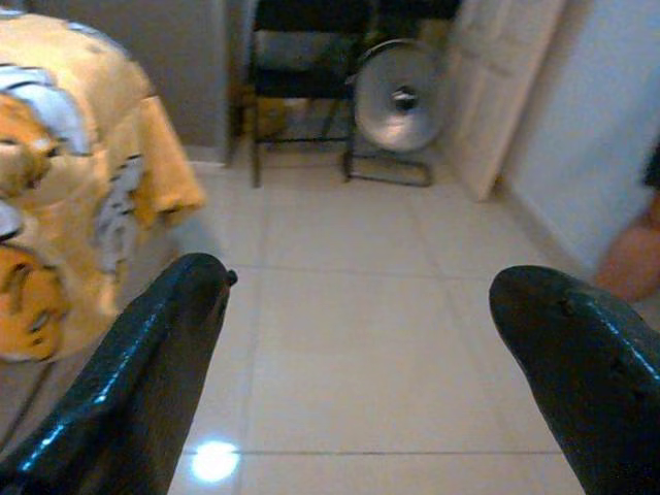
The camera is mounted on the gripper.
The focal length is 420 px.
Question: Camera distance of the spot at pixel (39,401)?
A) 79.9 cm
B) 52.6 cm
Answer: B

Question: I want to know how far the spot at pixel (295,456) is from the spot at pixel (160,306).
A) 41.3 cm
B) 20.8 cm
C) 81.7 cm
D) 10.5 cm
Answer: C

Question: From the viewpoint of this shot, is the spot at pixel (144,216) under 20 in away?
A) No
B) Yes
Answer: A

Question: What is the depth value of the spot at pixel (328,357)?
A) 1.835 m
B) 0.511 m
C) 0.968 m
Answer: C

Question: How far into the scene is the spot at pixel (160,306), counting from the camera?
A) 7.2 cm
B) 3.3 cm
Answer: A

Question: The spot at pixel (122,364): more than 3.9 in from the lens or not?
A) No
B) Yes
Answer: A

